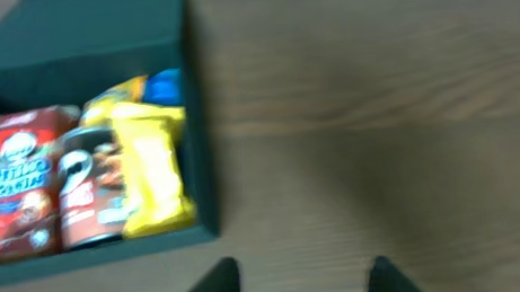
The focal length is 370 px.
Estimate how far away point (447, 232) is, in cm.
36.5
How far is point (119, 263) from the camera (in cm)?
34.4
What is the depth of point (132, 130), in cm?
31.3
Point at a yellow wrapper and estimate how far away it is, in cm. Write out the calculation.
Position in the image: (164, 213)
Edges: (148, 119), (159, 232)
Apparent size = √((159 − 148)² + (232 − 119)²) = 114 px
True size ≈ 9.7 cm
Depth = focal length × true size ÷ apparent size = 370 × 9.7 ÷ 114 = 31.5 cm
